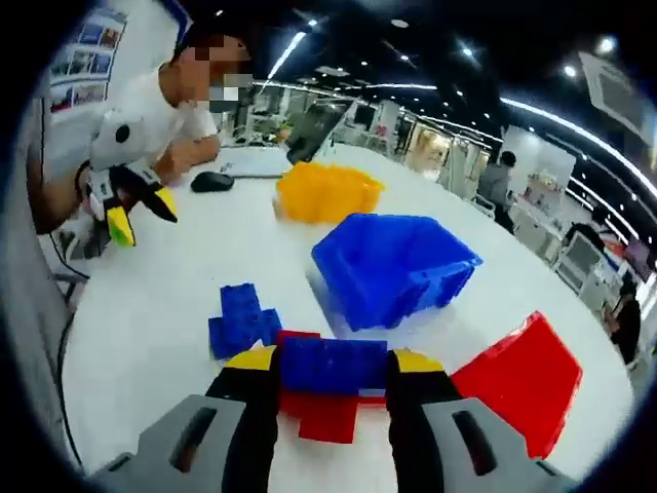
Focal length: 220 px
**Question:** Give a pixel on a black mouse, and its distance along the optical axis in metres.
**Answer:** [213, 182], 0.387 m

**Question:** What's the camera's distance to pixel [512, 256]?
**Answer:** About 0.473 m

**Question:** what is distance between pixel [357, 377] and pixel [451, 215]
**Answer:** About 0.650 m

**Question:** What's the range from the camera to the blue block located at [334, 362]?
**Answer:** About 0.105 m

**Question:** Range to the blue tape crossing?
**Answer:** I can't tell, because I don't see any blue tape crossing.

